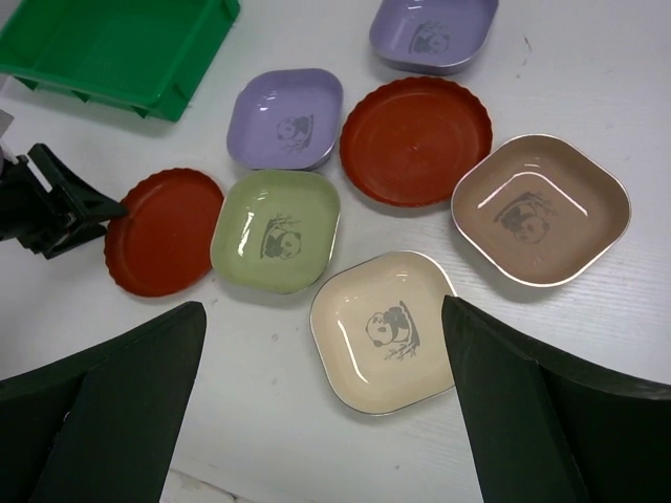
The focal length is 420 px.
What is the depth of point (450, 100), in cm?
49.5
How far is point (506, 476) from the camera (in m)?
0.094
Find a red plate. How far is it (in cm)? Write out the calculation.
Location: (417, 133)
Opposite edges: (366, 193), (460, 86)
Size in the image = √((460 − 366)² + (193 − 86)²) = 142 px
Physical size ≈ 16.9 cm
Depth = focal length × physical size / size in the image = 420 × 16.9 / 142 = 50.0 cm
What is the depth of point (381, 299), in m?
0.440
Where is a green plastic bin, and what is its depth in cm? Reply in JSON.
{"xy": [133, 55], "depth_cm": 65.3}
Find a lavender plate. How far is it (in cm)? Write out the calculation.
Location: (285, 121)
Opposite edges: (232, 118), (340, 118)
Size in the image = 340 − 232 = 108 px
Physical size ≈ 14.0 cm
Depth = focal length × physical size / size in the image = 420 × 14.0 / 108 = 54.4 cm
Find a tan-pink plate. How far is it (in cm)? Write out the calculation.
Location: (541, 210)
Opposite edges: (489, 156), (594, 261)
Size in the image = √((594 − 489)² + (261 − 156)²) = 148 px
Physical size ≈ 14.3 cm
Depth = focal length × physical size / size in the image = 420 × 14.3 / 148 = 40.6 cm
